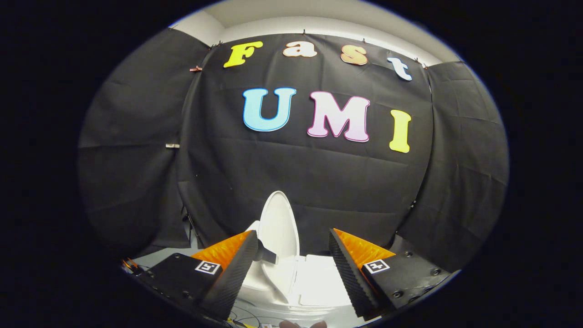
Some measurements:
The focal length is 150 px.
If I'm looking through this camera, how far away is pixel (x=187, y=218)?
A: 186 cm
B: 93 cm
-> B
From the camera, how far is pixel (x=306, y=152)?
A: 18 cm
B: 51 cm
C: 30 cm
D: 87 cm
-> D
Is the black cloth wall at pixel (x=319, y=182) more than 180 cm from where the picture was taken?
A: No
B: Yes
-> A
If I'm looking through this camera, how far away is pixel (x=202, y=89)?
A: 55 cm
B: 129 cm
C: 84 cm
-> C
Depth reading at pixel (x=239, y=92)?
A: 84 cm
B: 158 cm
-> A
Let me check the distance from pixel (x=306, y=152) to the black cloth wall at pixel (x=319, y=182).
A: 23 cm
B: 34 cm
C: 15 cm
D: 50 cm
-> A
